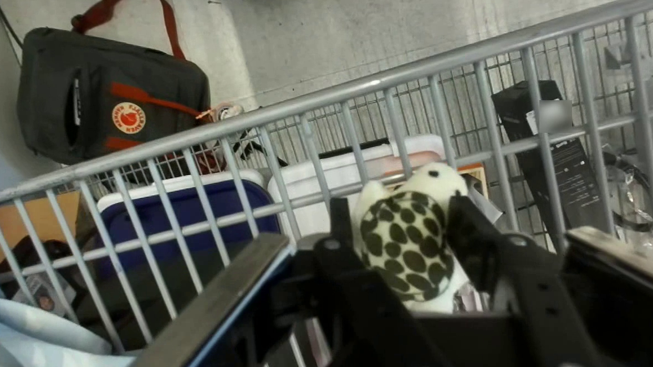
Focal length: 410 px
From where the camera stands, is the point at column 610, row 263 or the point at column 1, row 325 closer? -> point at column 610, row 263
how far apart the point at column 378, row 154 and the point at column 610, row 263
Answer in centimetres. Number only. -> 49.6
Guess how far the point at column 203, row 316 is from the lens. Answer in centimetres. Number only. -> 9.2
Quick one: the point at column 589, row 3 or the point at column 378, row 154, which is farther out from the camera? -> point at column 589, row 3
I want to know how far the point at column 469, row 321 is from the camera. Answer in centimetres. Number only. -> 9.4
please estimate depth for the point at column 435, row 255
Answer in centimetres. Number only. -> 14.2
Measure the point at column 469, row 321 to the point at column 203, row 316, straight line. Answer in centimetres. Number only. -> 6.1
